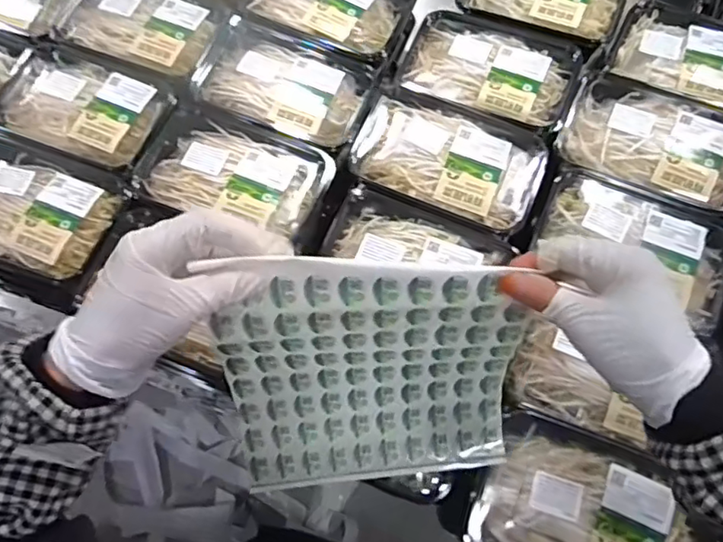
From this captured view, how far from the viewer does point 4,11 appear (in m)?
0.695

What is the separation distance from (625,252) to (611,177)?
0.305 metres

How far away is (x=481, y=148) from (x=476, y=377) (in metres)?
0.250

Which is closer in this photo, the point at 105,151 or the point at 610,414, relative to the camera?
the point at 610,414

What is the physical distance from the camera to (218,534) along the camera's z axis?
1484 millimetres

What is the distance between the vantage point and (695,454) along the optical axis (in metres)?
0.303

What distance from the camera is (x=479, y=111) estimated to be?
2.021ft

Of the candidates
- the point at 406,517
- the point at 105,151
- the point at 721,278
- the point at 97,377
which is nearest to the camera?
the point at 97,377

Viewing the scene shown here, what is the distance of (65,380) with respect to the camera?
1.055ft

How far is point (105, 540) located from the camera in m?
1.485

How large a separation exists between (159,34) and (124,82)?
7.3 cm

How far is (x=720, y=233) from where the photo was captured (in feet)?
1.879

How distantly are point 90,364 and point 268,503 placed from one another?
133.5cm

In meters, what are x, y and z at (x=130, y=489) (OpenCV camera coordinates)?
(-0.603, 0.569, 1.518)

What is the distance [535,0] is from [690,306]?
38.5 centimetres

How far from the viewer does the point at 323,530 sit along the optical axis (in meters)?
1.537

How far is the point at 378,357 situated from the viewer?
42.1 cm

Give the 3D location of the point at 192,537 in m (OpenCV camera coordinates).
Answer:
(-0.432, 0.683, 1.490)

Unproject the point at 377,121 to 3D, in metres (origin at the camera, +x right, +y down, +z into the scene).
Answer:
(0.016, -0.153, 0.595)

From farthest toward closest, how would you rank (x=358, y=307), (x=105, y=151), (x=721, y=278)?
1. (x=105, y=151)
2. (x=721, y=278)
3. (x=358, y=307)

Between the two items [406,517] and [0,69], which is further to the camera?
[406,517]

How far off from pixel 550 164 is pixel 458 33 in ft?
0.656

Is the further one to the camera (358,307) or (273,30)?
(273,30)
